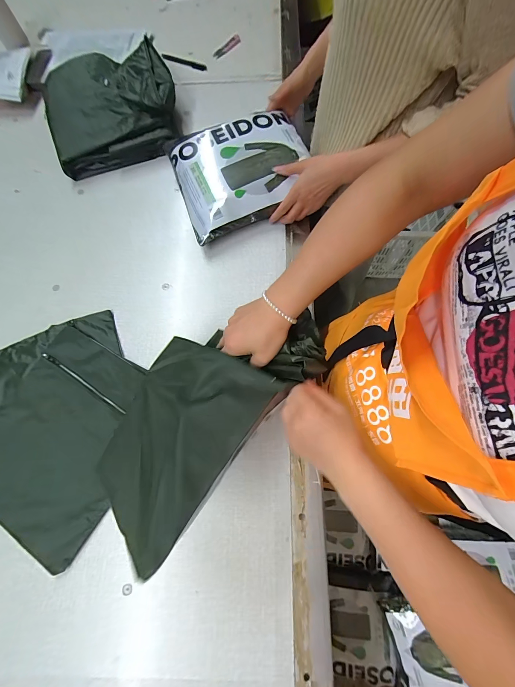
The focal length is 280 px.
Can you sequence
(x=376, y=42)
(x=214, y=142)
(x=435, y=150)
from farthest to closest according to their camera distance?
(x=214, y=142) → (x=376, y=42) → (x=435, y=150)

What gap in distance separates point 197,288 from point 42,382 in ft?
1.056

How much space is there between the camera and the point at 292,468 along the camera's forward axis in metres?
0.446

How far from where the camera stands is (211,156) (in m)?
0.559

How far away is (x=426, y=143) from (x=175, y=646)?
66.3 centimetres

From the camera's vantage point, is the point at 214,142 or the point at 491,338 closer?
the point at 491,338

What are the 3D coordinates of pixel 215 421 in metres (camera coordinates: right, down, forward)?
(-0.047, 0.087, 0.318)

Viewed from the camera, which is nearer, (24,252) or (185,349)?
(185,349)

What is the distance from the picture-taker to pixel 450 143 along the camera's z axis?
0.243 meters

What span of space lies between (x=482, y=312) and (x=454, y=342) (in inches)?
1.01

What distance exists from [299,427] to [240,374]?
3.85 inches

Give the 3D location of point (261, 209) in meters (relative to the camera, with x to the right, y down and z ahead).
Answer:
(0.008, -0.259, 0.550)

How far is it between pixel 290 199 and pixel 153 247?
0.960 feet

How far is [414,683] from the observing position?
2.184 feet

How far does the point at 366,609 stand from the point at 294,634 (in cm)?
55.1

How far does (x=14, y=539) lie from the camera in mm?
430

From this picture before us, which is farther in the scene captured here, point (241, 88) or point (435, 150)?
point (241, 88)

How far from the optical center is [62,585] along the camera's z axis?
41.1cm

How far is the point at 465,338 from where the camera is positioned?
0.187 m

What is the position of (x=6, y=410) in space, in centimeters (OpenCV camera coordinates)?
(-43.4, 11.6, 49.1)

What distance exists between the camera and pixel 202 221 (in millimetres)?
546

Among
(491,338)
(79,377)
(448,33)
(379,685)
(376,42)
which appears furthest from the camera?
(379,685)

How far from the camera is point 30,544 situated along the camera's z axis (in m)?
0.421
